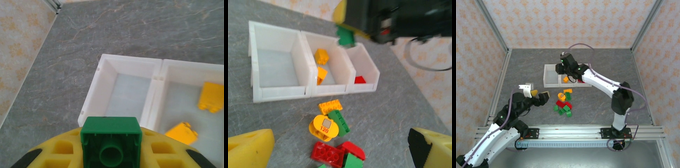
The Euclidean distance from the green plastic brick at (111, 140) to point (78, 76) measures 0.339 metres.
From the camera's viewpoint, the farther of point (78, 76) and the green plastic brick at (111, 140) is point (78, 76).
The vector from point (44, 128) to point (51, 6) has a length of 0.519 metres.
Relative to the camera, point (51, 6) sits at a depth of 0.597 metres.
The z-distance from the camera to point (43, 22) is 0.589 metres.
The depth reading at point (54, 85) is 0.416 metres.
